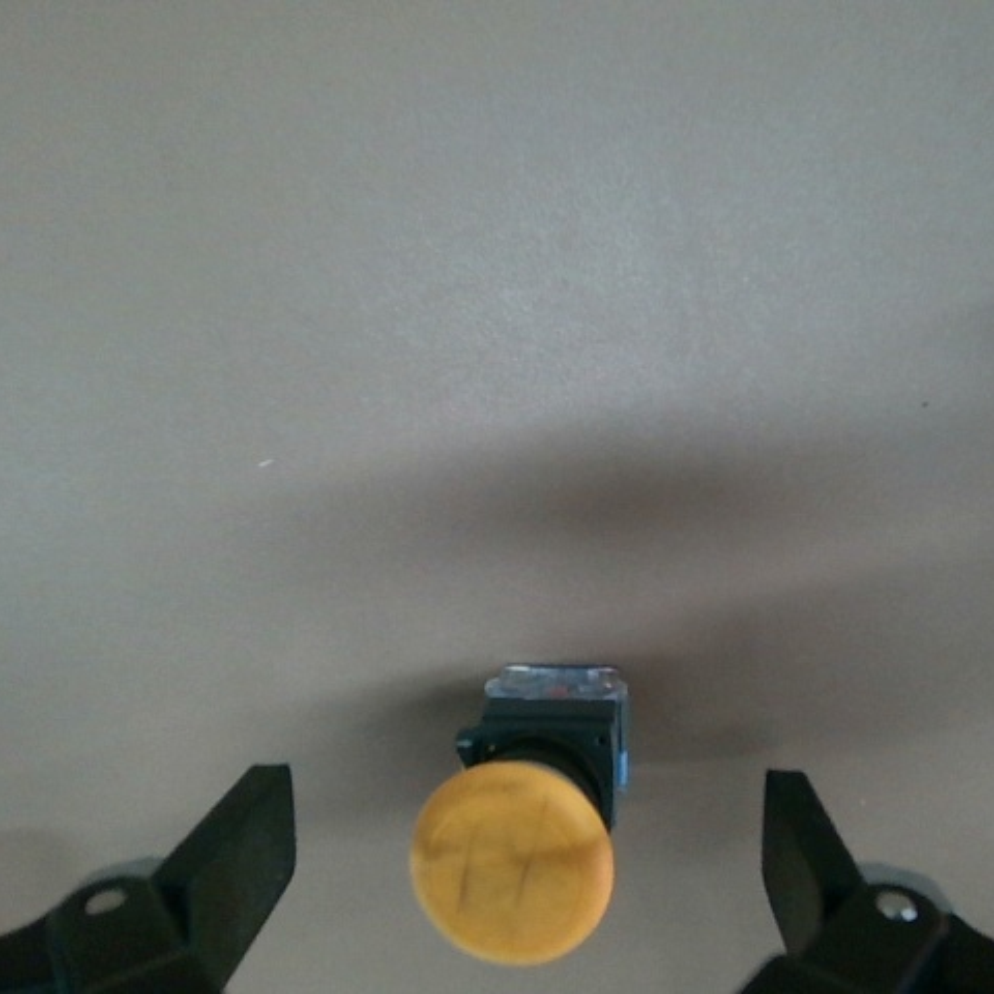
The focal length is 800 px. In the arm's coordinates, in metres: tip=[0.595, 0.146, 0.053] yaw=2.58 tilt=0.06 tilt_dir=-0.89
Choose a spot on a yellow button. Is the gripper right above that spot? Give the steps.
Yellow button: at (512, 870)
Where the gripper would land: (536, 791)
Gap right in the picture ≈ -0.002 m
Gap up in the picture ≈ -0.005 m
Picture right, in the arm's axes = (cos(yaw), sin(yaw)) = (cos(2.58), sin(2.58)) = (-0.846, 0.533)
Picture up, in the arm's axes = (-sin(yaw), cos(yaw)) = (-0.533, -0.846)
Move = gap right · picture right + gap up · picture up = -0.002 · (-0.846, 0.533) + (-0.005) · (-0.533, -0.846) = (0.004, 0.003) m
Target = tip + move = (0.595, 0.146) + (0.004, 0.003) = (0.599, 0.149) m
Distance to move = √(0.004² + 0.003²) = 0.005 m
Lined up (within 0.02 m)? 0.005 < 0.02, so yes
